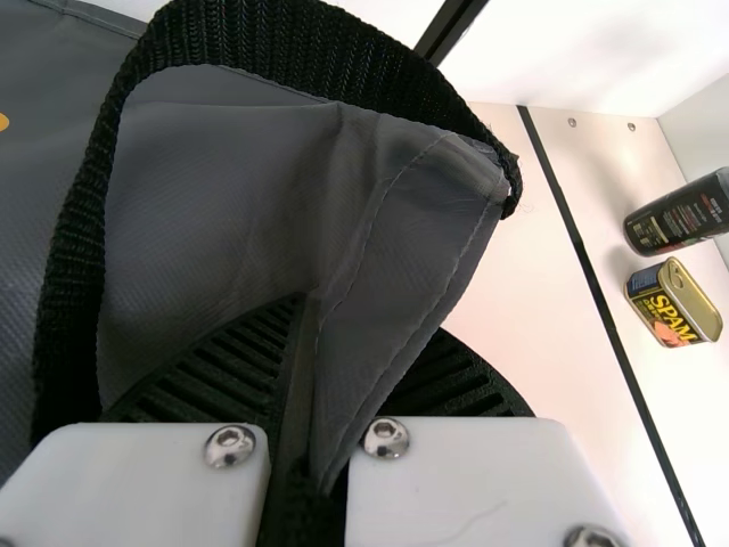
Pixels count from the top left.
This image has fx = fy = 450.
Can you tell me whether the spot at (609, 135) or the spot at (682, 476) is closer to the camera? The spot at (682, 476)
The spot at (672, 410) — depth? 474 millimeters
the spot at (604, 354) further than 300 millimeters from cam Yes
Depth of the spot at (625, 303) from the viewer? 501 millimeters
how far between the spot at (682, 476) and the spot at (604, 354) 143 millimeters
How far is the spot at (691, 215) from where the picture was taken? 489 millimeters
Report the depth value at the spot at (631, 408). 448 millimeters
